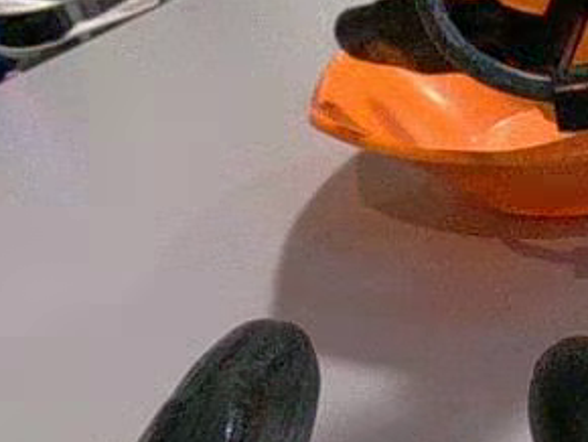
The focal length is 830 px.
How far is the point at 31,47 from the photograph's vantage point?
2.726ft

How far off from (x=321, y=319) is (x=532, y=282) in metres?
0.074

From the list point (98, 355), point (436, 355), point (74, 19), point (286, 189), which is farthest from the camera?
point (74, 19)

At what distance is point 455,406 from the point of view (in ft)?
0.770

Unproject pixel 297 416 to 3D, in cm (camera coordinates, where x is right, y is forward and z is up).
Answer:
(0.0, 9.6, -2.3)

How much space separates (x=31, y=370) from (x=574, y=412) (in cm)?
27.0

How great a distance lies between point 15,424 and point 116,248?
11.2cm

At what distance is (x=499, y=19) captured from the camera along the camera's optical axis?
9.80 inches

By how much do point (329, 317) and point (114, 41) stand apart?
0.512 metres

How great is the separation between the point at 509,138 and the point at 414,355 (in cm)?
13.6

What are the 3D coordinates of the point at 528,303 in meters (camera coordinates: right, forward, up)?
(0.077, 0.267, -0.027)

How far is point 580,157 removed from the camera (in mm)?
244

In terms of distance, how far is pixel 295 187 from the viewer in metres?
0.384

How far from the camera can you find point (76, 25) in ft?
2.875

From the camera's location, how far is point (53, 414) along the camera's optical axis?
0.958 feet

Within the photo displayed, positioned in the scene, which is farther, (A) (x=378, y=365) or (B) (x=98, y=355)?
(B) (x=98, y=355)

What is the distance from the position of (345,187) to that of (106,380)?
13.4 cm

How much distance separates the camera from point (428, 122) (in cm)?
35.1

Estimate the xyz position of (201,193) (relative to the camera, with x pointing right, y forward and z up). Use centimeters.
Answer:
(-4.4, 41.0, 1.2)

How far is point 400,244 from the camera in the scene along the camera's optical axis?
1.043 feet

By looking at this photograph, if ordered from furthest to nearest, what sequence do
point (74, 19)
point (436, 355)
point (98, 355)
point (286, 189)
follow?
point (74, 19)
point (286, 189)
point (98, 355)
point (436, 355)

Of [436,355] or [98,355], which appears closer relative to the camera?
[436,355]

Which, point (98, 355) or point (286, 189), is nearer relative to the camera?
point (98, 355)
